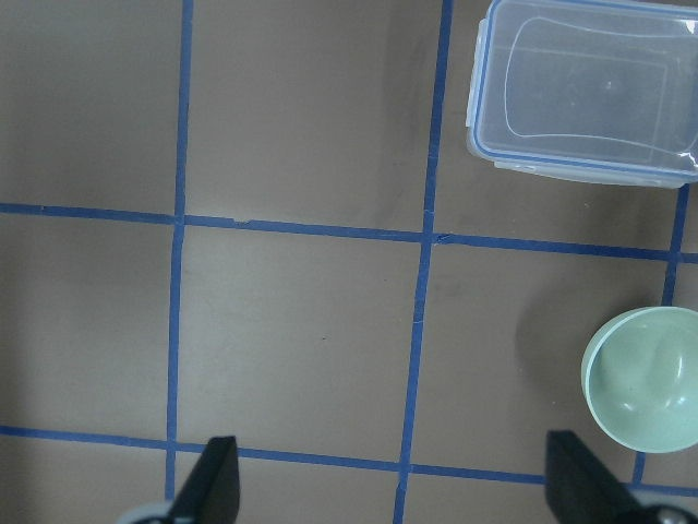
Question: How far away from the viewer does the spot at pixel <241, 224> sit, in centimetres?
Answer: ~49.9 cm

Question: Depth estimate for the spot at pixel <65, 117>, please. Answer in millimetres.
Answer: ~493 mm

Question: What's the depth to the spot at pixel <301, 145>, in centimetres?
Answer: ~48.6 cm

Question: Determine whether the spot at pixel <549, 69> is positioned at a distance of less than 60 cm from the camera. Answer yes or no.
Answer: yes

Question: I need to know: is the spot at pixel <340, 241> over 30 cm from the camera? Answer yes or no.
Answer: yes

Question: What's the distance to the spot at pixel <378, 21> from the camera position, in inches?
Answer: ~18.5 in

